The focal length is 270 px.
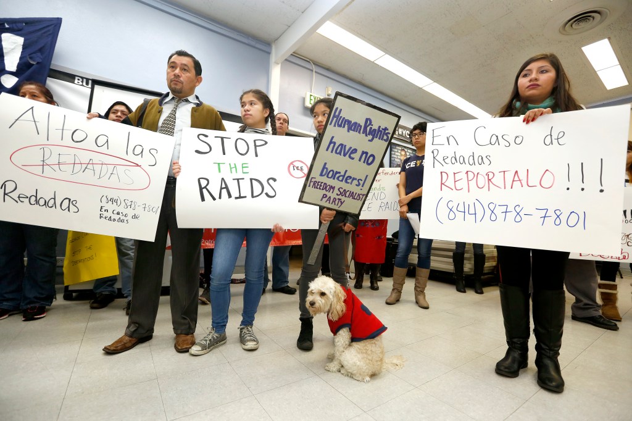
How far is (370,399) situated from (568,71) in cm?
641

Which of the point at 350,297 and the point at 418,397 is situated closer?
the point at 418,397

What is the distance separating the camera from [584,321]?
2.19 meters

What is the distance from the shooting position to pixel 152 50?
3.35 metres

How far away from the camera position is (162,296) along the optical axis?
2654 millimetres

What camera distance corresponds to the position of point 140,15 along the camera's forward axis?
129 inches

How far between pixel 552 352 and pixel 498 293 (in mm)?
2389

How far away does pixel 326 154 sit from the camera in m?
1.31

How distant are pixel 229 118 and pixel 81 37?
1.69 metres

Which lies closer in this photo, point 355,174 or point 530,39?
point 355,174

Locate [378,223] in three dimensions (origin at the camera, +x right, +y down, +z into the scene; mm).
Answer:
(778, 159, 3441)

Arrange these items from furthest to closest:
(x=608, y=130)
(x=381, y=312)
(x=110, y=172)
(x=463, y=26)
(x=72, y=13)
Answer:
(x=463, y=26) > (x=72, y=13) > (x=381, y=312) > (x=110, y=172) > (x=608, y=130)

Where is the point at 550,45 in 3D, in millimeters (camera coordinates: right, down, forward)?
(3527, -2477, 4129)

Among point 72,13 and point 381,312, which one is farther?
point 72,13

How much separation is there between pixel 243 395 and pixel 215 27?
4.32 metres

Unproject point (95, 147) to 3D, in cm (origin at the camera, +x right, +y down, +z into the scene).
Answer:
(-111, -32, 139)

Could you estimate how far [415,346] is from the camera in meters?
1.63

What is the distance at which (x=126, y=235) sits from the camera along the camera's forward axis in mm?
1374

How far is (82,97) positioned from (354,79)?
4.25m

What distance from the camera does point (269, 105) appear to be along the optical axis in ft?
5.60

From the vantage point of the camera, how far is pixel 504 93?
5660 millimetres

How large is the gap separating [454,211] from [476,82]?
5195 millimetres

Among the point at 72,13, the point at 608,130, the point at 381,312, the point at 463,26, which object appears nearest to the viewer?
the point at 608,130
